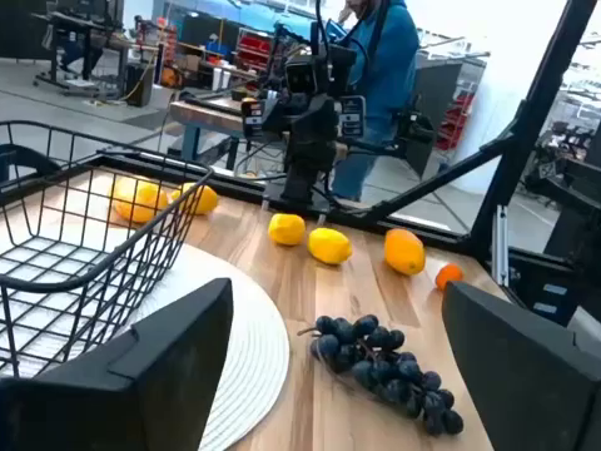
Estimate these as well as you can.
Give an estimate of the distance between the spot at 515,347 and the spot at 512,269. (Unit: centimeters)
80.5 cm
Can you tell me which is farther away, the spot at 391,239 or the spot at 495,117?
the spot at 495,117
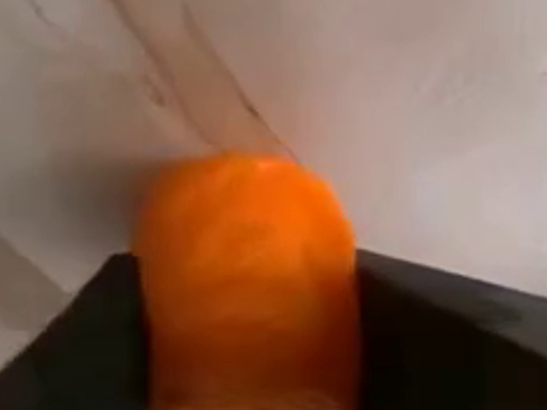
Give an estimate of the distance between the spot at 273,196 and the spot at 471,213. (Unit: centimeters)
5.3 cm
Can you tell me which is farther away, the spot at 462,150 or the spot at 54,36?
the spot at 462,150
